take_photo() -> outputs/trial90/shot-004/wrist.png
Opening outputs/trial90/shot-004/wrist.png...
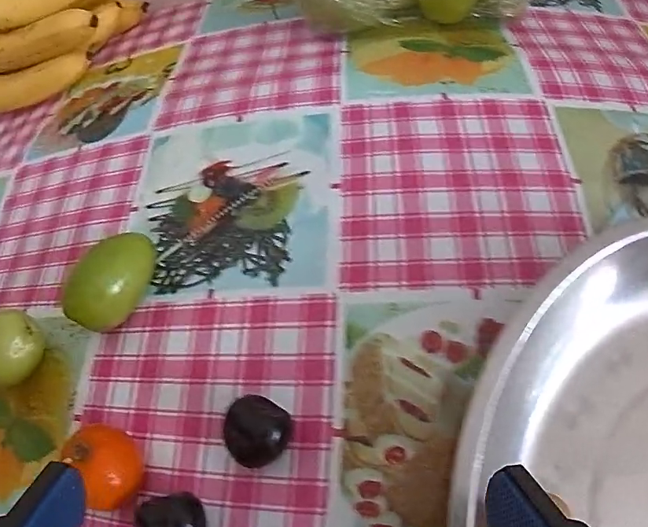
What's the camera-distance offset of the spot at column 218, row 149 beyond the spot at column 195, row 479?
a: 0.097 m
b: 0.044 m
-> a: 0.097 m
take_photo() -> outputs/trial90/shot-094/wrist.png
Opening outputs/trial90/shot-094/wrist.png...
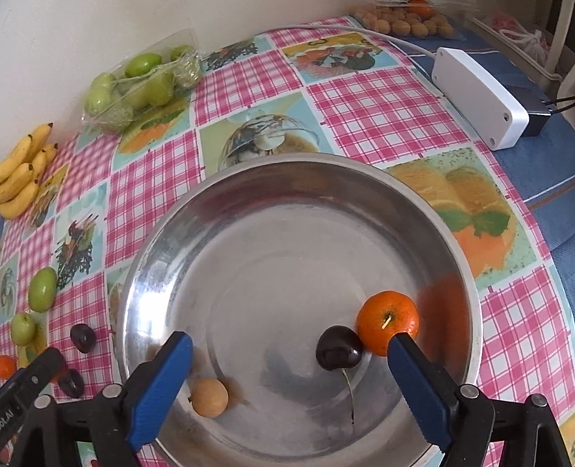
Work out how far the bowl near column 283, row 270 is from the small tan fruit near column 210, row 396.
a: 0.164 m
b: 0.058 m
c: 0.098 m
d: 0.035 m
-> c: 0.098 m
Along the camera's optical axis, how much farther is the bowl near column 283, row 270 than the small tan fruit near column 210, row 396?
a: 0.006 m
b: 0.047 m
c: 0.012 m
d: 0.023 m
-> b: 0.047 m
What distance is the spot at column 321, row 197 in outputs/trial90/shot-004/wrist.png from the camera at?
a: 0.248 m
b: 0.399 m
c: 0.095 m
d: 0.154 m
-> a: 0.248 m
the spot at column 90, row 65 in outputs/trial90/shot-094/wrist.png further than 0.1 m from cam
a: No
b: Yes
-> b: Yes
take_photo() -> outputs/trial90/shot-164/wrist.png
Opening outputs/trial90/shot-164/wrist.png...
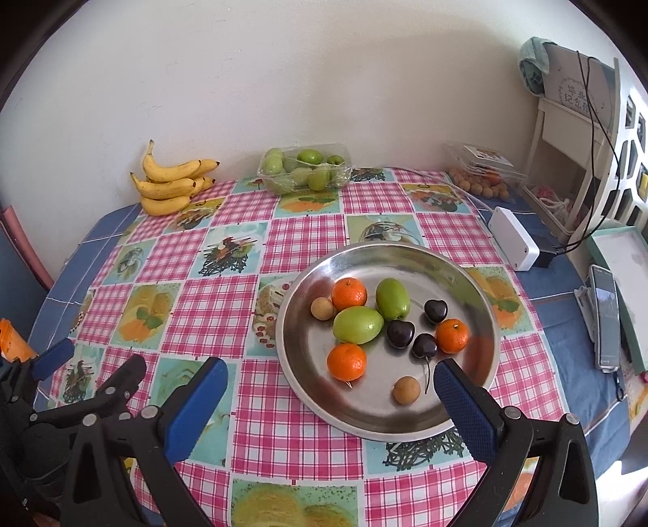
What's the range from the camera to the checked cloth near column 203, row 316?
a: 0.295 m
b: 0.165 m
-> a: 0.295 m
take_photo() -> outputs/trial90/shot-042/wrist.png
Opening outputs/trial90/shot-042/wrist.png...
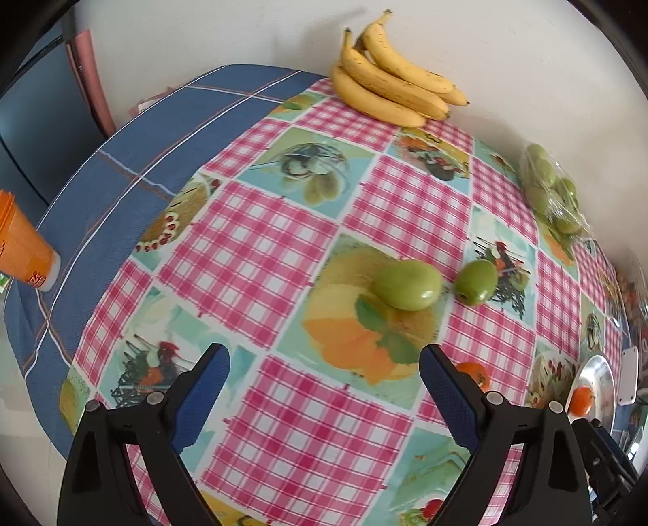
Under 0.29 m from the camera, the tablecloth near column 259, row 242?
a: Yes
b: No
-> a: Yes
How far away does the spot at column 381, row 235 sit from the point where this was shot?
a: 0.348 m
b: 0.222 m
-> b: 0.222 m
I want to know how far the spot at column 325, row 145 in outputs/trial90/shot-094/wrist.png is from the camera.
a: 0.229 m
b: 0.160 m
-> a: 0.229 m
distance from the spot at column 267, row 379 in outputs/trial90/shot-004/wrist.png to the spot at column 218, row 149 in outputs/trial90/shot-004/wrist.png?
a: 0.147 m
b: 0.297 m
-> a: 0.147 m
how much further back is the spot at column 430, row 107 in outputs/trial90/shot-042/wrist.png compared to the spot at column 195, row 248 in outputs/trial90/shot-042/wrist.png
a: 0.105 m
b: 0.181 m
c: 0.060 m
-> c: 0.060 m
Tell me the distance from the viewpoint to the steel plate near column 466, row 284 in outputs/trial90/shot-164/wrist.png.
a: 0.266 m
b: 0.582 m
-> a: 0.266 m
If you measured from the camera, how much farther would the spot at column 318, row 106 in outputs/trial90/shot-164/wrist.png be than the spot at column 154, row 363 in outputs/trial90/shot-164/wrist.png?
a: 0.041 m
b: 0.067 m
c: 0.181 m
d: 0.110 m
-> c: 0.181 m
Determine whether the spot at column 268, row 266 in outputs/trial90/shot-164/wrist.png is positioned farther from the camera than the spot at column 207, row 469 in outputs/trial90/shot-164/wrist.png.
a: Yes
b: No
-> a: Yes
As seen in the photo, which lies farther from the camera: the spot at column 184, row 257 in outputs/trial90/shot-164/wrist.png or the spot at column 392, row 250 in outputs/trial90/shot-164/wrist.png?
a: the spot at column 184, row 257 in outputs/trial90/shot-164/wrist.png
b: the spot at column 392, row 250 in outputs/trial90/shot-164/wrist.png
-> a: the spot at column 184, row 257 in outputs/trial90/shot-164/wrist.png
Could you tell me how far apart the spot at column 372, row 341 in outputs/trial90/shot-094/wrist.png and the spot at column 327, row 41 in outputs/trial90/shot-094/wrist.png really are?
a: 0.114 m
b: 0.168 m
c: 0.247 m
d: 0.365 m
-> d: 0.365 m
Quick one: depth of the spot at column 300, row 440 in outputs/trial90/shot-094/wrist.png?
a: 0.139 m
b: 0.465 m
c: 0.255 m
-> a: 0.139 m
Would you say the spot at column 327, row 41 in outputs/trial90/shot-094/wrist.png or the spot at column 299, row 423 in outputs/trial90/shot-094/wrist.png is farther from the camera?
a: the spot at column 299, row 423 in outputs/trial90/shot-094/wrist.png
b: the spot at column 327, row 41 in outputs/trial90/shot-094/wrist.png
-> b: the spot at column 327, row 41 in outputs/trial90/shot-094/wrist.png
